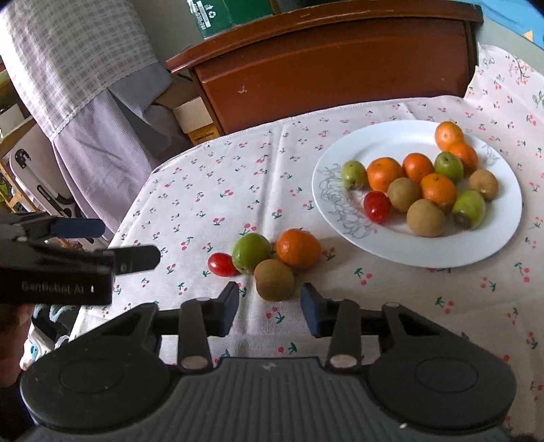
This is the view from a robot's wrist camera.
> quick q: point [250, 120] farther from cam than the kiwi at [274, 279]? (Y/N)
Y.
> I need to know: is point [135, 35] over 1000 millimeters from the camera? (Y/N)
N.
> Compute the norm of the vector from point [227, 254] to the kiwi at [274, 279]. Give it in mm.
61 millimeters.
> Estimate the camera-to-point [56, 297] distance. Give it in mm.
82 millimeters.
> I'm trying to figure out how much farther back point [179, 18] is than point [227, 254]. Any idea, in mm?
344 millimeters.
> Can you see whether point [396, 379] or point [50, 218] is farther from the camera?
Point [50, 218].
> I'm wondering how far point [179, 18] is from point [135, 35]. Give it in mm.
214 millimeters.
